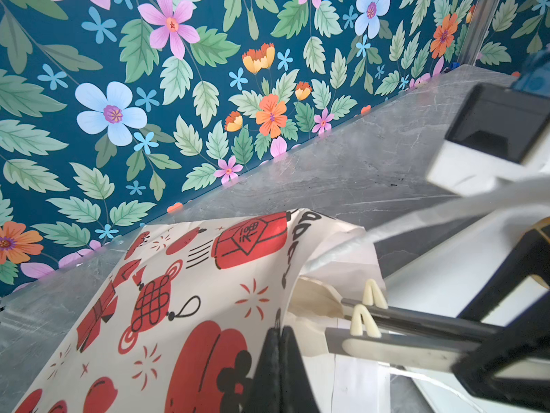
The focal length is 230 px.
Let me know the depth of the spot at (428, 387). A rough figure will do.
22 cm
Say which is nearer to the lens: the spot at (237, 281) or the spot at (84, 218).
The spot at (237, 281)
Identify the one closer to the camera: the spot at (498, 369) or the spot at (424, 125).
The spot at (498, 369)
What's the camera depth reading for the spot at (378, 133)? A rough figure will do.
49 cm
What's the range from the camera to the spot at (84, 211)? A rough figure will do.
41 cm
dist the spot at (428, 387) to the spot at (237, 281)? A rough figure will do.
23 cm
